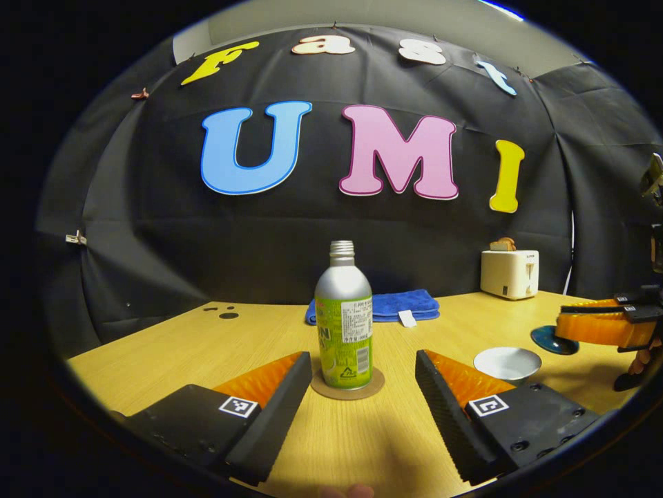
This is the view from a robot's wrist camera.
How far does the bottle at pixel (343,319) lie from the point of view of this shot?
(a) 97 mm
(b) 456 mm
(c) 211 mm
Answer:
c
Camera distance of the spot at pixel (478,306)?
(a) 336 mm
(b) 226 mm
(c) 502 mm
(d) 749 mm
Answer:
c
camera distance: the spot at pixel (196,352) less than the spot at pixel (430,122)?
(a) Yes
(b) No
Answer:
a
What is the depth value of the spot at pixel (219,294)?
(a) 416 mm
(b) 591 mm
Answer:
b
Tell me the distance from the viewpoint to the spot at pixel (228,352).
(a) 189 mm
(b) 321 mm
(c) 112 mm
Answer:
b
